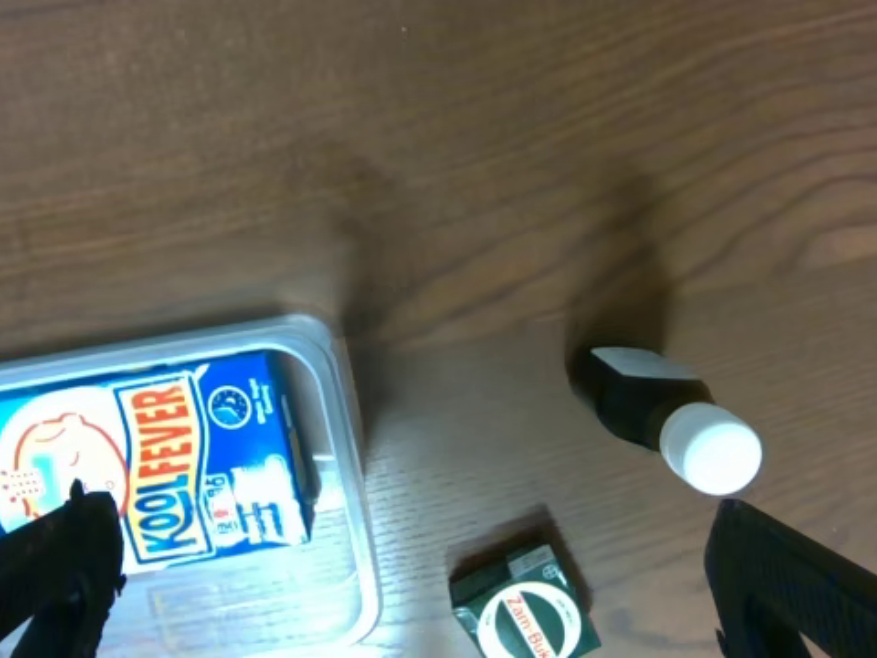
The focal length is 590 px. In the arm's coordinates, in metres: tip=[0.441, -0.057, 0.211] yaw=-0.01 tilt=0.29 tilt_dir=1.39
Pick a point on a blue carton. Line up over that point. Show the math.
Blue carton: pixel (172, 435)
Where the gripper would land: (393, 333)
Offset right in the image ≈ -0.109 m
Offset up in the image ≈ -0.047 m
Image right, in the arm's axes = (cos(yaw), sin(yaw)) = (cos(-0.01), sin(-0.01)) = (1.000, -0.010)
Image up, in the arm's axes = (-sin(yaw), cos(yaw)) = (0.010, 1.000)
Move = offset right × image right + offset up × image up = -0.109 × (1.000, -0.010) + (-0.047) × (0.010, 1.000) = (-0.109, -0.046) m
New position = tip + move = (0.441, -0.057) + (-0.109, -0.046) = (0.332, -0.103) m
Length of the move = √((-0.109)² + (-0.046)²) = 0.118 m
Lined up before moving (within 0.02 m)? 0.118 ≥ 0.02, so no
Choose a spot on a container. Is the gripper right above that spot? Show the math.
Container: pixel (282, 602)
Where the gripper would land: (393, 333)
Offset right in the image ≈ -0.064 m
Offset up in the image ≈ -0.160 m
Image right, in the arm's axes = (cos(yaw), sin(yaw)) = (cos(-0.01), sin(-0.01)) = (1.000, -0.010)
Image up, in the arm's axes = (-sin(yaw), cos(yaw)) = (0.010, 1.000)
Move = offset right × image right + offset up × image up = -0.064 × (1.000, -0.010) + (-0.160) × (0.010, 1.000) = (-0.066, -0.159) m
New position = tip + move = (0.441, -0.057) + (-0.066, -0.159) = (0.375, -0.216) m
Length of the move = √((-0.066)² + (-0.159)²) = 0.172 m
Lined up (within 0.02 m)? 0.172 ≥ 0.02, so no
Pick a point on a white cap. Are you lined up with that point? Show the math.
White cap: pixel (707, 445)
Where the gripper would land: (393, 333)
Offset right in the image ≈ 0.110 m
Offset up in the image ≈ -0.023 m
Image right, in the arm's axes = (cos(yaw), sin(yaw)) = (cos(-0.01), sin(-0.01)) = (1.000, -0.010)
Image up, in the arm's axes = (-sin(yaw), cos(yaw)) = (0.010, 1.000)
Move = offset right × image right + offset up × image up = 0.110 × (1.000, -0.010) + (-0.023) × (0.010, 1.000) = (0.110, -0.024) m
New position = tip + move = (0.441, -0.057) + (0.110, -0.024) = (0.551, -0.081) m
Length of the move = √(0.110² + (-0.024)²) = 0.113 m
Lined up (within 0.02 m)? 0.113 ≥ 0.02, so no
